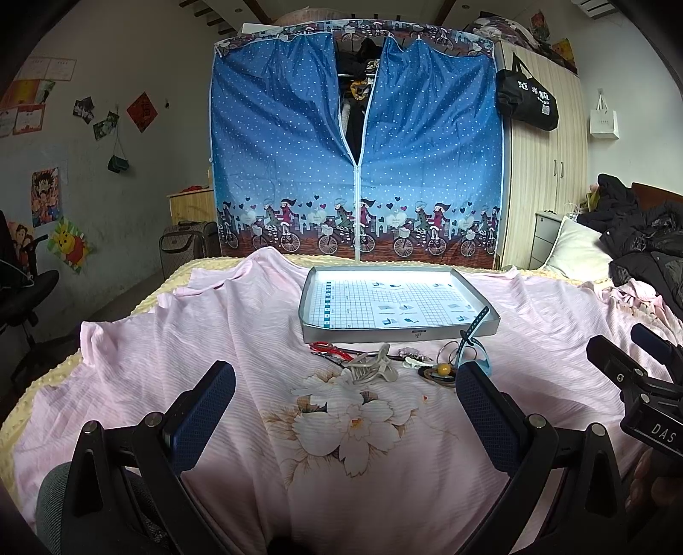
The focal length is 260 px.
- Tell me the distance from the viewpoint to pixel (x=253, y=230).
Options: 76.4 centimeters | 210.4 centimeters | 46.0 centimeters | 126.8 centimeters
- 126.8 centimeters
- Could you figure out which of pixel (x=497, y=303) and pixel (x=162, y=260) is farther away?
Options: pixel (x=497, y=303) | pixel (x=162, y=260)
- pixel (x=162, y=260)
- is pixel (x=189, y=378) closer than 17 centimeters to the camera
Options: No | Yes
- No
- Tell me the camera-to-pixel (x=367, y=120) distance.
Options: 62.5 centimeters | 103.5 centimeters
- 103.5 centimeters
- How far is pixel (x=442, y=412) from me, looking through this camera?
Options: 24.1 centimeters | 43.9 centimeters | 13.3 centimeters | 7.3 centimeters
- 24.1 centimeters
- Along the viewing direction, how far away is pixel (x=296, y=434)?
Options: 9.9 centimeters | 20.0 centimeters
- 20.0 centimeters
